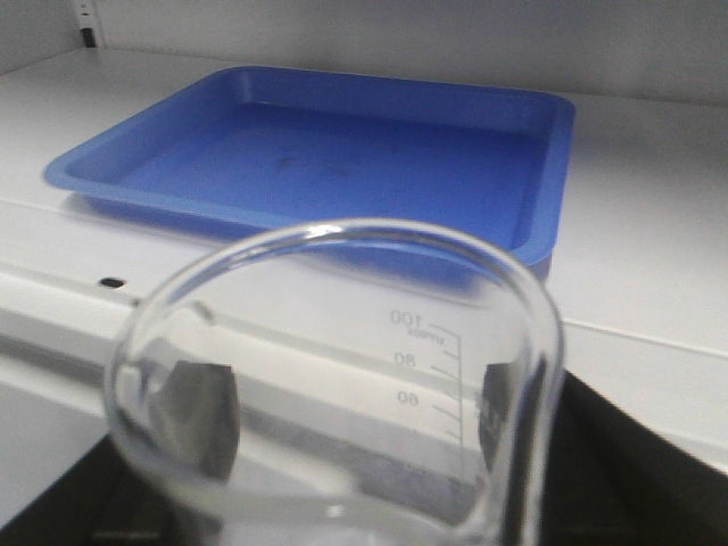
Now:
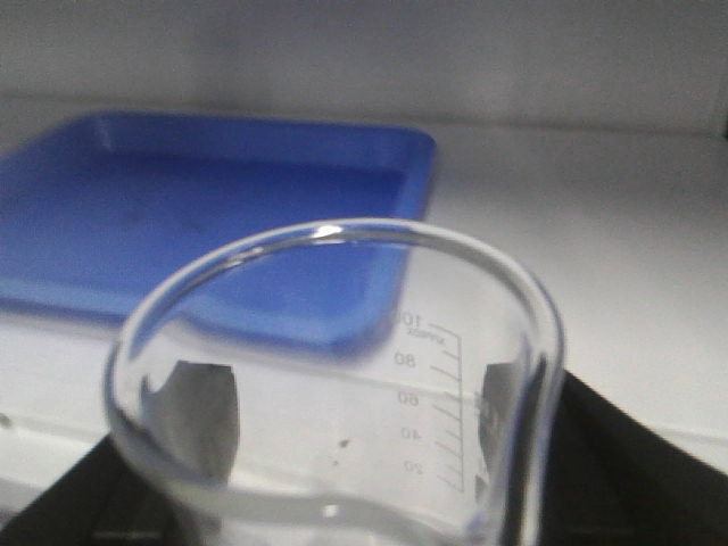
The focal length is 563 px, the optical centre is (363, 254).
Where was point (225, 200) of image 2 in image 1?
[362, 151]
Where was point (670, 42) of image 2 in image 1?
out of view
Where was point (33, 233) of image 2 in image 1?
[193, 169]
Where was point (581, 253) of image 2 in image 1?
out of view
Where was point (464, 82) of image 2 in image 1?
[592, 50]
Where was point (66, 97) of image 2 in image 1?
[193, 52]
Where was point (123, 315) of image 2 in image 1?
hidden
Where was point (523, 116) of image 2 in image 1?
[650, 88]
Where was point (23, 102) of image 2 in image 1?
[153, 55]
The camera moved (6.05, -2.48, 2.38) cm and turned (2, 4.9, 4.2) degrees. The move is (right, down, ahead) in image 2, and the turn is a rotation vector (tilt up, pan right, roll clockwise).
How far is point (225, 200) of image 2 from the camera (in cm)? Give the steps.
Same point in image 1: (362, 151)
Lens distortion: small
Without the rotation = (362, 151) rotated by (-2, -4.9, -4.2) degrees = (307, 173)
Disparity in x = 307 − 225 = 82 px
Pixels from centre = 307 − 363 = -56 px
Depth = (focal length × move right − pixels from centre × move ahead) ÷ disparity = (563 × 6.05 − (-56) × 2.38) ÷ 82 = (3406.15 − (-133.28)) ÷ 82 = 3539.43 ÷ 82 = 43.2 cm
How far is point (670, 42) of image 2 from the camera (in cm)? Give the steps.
Same point in image 1: out of view, so can't triangulate
Estimated depth ≈ 48.9 cm
